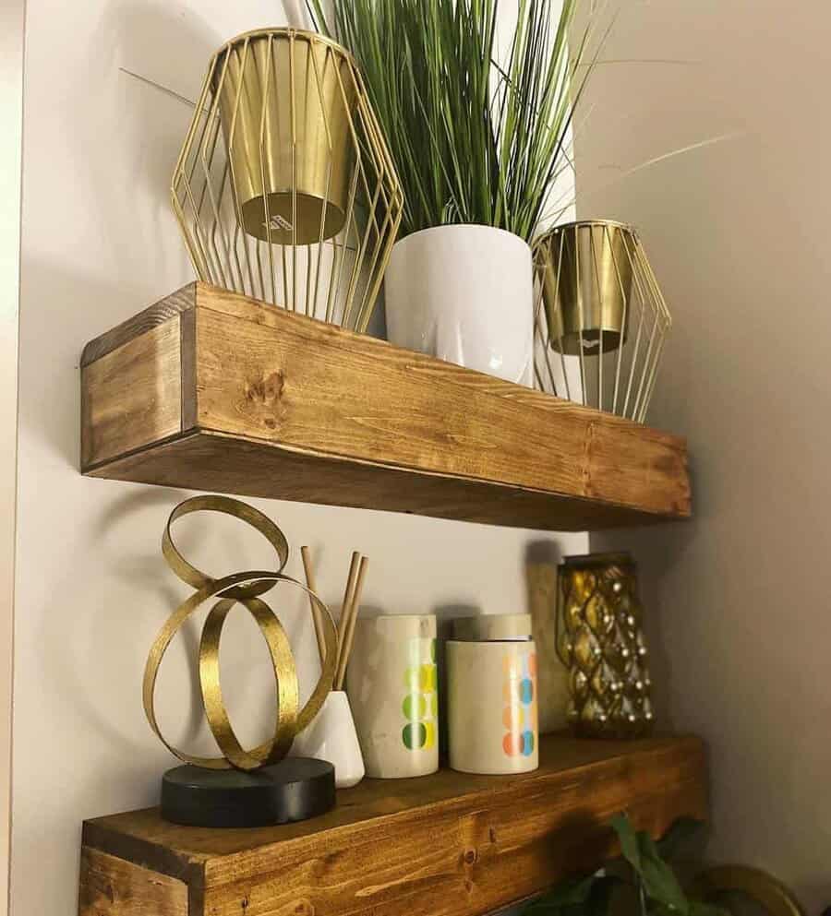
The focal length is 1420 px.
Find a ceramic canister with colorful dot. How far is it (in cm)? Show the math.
Location: (396, 694)
Opposite edges: (391, 614), (400, 777)
Size in the image = √((400 − 391)² + (777 − 614)²) = 163 px
Real size ≈ 14.0 cm
Distance = focal length × real size ÷ size in the image = 1420 × 14.0 ÷ 163 = 122.0 cm
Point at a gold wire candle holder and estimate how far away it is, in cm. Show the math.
Location: (287, 178)
Opposite edges: (259, 31), (318, 316)
Size in the image = √((318 − 259)² + (316 − 31)²) = 291 px
Real size ≈ 24.0 cm
Distance = focal length × real size ÷ size in the image = 1420 × 24.0 ÷ 291 = 117.1 cm
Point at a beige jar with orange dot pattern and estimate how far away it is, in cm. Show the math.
Location: (492, 706)
Opposite edges: (489, 641), (496, 772)
Size in the image = √((496 − 489)² + (772 − 641)²) = 131 px
Real size ≈ 11.6 cm
Distance = focal length × real size ÷ size in the image = 1420 × 11.6 ÷ 131 = 125.7 cm
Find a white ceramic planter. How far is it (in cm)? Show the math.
Location: (463, 299)
Opposite edges: (397, 242), (532, 356)
Size in the image = √((532 − 397)² + (356 − 242)²) = 177 px
Real size ≈ 15.5 cm
Distance = focal length × real size ÷ size in the image = 1420 × 15.5 ÷ 177 = 124.4 cm
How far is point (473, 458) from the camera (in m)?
1.17
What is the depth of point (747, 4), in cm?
154.6
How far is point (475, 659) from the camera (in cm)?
125.4
